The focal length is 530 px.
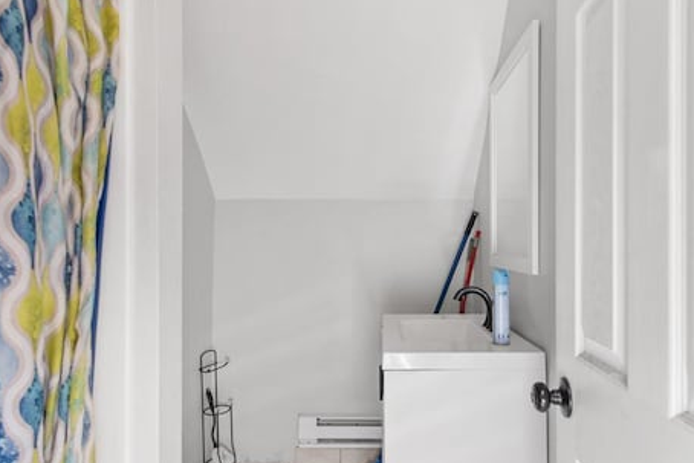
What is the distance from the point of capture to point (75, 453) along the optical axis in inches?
43.4

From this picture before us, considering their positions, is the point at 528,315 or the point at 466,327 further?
the point at 466,327

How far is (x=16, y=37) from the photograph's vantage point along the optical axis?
963 millimetres

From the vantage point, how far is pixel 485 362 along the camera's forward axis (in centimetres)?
139

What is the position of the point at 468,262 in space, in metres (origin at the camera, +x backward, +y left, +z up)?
(-2.44, -0.57, -0.14)

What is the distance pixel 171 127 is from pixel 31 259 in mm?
464

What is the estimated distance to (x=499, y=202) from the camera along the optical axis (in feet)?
6.41

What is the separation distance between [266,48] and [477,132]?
0.96m

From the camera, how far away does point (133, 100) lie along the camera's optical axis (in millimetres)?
1227

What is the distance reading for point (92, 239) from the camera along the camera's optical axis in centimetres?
114

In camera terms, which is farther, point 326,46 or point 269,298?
point 269,298

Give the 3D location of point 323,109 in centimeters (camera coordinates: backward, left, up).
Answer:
(-233, 10, 54)

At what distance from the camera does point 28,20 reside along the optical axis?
3.34 feet

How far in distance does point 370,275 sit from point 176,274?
1.47 meters

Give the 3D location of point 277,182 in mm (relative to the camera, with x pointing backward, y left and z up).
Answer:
(-2647, 343, 244)

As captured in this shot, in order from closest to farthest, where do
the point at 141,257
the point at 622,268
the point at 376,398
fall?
the point at 622,268
the point at 141,257
the point at 376,398

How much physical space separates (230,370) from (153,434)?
154 centimetres

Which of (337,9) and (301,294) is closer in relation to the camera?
(337,9)

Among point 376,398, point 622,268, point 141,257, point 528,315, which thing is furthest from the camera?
point 376,398

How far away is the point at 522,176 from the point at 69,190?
124 centimetres

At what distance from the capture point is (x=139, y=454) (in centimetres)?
120

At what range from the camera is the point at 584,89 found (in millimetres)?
785

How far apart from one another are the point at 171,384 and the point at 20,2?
0.85 metres
